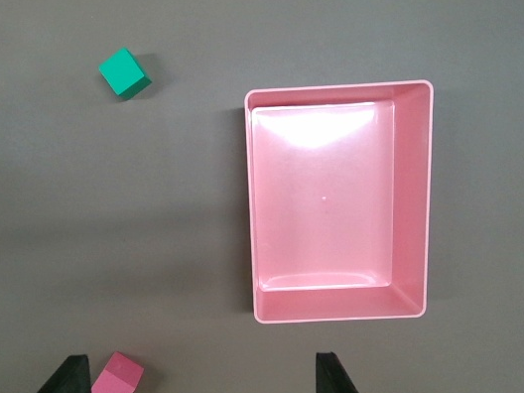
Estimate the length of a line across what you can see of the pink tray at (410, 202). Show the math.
Physical size ≈ 32.4 cm
Opposite edges: (337, 86), (347, 318)
Size in pixels = √((347 − 337)² + (318 − 86)²) = 232 px
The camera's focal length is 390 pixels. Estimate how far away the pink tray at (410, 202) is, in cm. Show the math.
Distance from the camera = focal length × physical size / size in pixels = 390 × 32.4 / 232 = 54.5 cm
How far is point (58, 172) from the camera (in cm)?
61.9
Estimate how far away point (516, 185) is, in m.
0.593
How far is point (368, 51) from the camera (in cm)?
56.7
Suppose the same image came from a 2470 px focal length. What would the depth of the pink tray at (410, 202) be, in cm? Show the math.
Distance from the camera = focal length × physical size / size in pixels = 2470 × 32.4 / 232 = 344.9 cm
